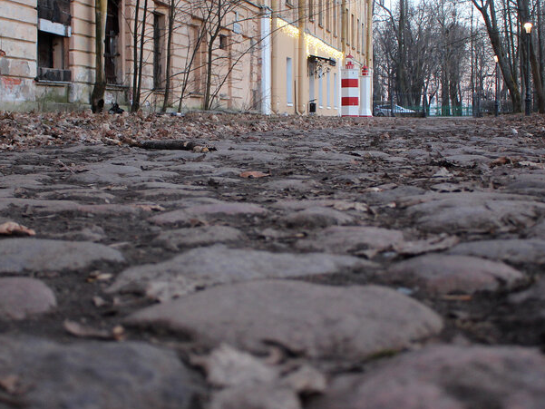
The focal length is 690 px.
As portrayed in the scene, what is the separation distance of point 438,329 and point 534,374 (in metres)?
0.30

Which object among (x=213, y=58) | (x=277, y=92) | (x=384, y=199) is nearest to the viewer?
(x=384, y=199)

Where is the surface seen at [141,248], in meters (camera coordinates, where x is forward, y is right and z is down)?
(2.18, -0.42, 0.14)

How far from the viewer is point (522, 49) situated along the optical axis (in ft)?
103

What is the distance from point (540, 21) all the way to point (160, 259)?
32.6 m

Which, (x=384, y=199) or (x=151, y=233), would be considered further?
(x=384, y=199)

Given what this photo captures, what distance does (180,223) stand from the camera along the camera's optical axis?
2.53 metres

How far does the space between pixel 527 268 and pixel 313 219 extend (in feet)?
3.05

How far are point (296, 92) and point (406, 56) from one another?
31.7 meters

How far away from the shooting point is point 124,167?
451 cm

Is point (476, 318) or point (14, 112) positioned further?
point (14, 112)

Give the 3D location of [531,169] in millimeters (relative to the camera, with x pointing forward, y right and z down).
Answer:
(4180, 1566, -218)

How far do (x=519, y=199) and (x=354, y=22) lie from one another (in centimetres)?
3613

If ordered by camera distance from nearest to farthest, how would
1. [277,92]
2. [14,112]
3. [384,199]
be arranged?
1. [384,199]
2. [14,112]
3. [277,92]

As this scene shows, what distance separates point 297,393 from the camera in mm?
1089

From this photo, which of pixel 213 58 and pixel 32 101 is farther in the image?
pixel 213 58

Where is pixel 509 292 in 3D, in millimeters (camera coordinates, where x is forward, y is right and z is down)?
(1578, 534, 196)

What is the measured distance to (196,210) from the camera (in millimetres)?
2752

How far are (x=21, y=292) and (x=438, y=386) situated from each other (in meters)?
1.00

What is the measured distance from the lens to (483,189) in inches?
128

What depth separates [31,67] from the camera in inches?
389

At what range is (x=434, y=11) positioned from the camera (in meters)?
54.7

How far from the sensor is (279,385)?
1.11m
